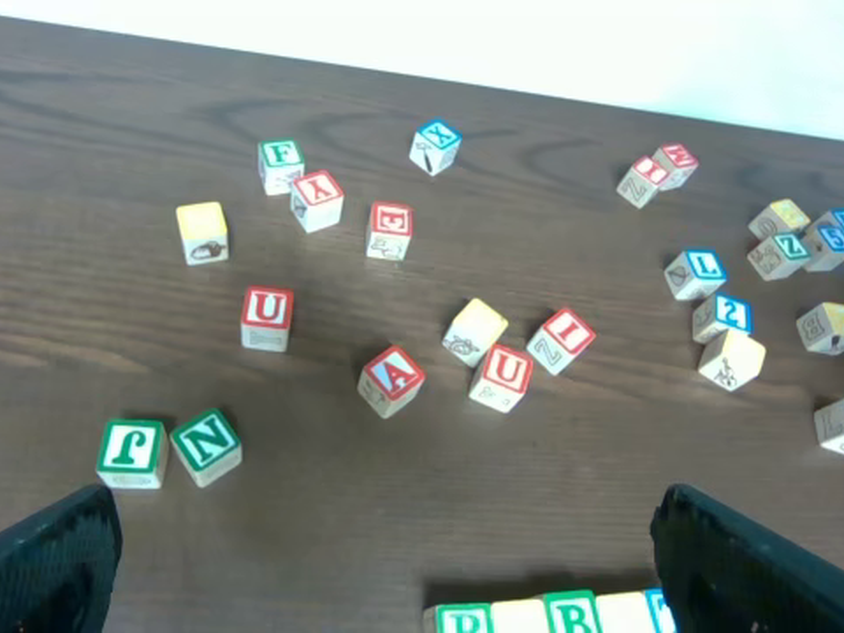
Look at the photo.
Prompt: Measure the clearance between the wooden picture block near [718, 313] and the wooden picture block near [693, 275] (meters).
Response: 0.014

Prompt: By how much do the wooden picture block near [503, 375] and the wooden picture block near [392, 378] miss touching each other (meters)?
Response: 0.037

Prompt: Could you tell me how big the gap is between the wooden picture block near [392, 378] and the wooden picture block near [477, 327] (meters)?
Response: 0.043

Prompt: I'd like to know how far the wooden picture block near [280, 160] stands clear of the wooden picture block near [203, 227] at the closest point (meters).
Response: 0.054

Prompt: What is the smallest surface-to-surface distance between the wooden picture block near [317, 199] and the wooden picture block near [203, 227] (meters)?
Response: 0.057

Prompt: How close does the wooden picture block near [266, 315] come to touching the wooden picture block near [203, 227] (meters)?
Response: 0.046

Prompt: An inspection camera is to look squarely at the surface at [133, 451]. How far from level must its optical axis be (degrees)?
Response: 89

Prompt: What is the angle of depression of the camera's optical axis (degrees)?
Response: 55

